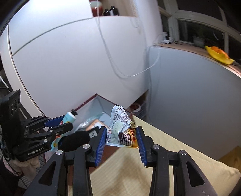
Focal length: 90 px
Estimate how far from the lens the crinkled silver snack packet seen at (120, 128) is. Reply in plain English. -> The estimated depth of the crinkled silver snack packet seen at (120, 128) from the camera is 11.0 cm.
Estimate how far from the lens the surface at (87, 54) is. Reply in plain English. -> The estimated depth of the surface at (87, 54) from the camera is 28.1 cm.
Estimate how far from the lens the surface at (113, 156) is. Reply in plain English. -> The estimated depth of the surface at (113, 156) from the camera is 25.9 cm.
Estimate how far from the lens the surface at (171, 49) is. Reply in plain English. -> The estimated depth of the surface at (171, 49) from the camera is 38.8 cm.
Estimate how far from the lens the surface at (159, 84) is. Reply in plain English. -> The estimated depth of the surface at (159, 84) from the camera is 58.2 cm.
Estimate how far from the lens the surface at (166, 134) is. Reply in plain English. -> The estimated depth of the surface at (166, 134) from the camera is 27.2 cm.
